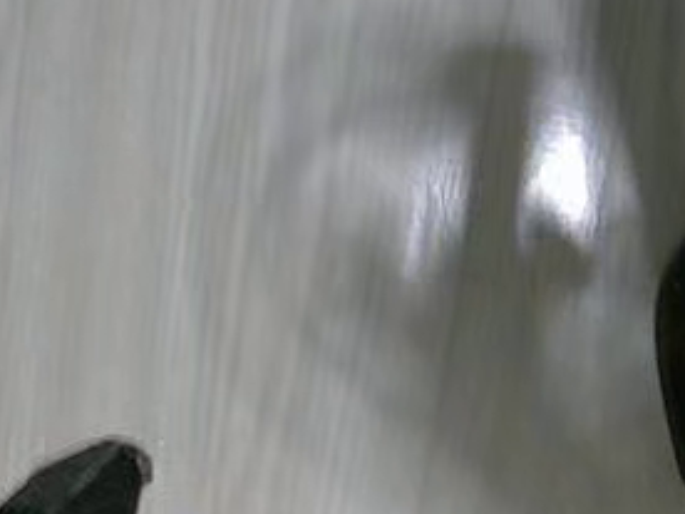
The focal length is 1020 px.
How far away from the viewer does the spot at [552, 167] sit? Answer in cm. approximately 36.1 cm
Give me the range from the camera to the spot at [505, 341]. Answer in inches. approximately 14.5 in
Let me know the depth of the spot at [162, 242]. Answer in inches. approximately 15.0 in
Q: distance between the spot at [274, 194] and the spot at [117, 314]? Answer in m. approximately 0.075 m
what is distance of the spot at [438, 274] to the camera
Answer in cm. approximately 37.1 cm
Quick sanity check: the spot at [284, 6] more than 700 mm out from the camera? no
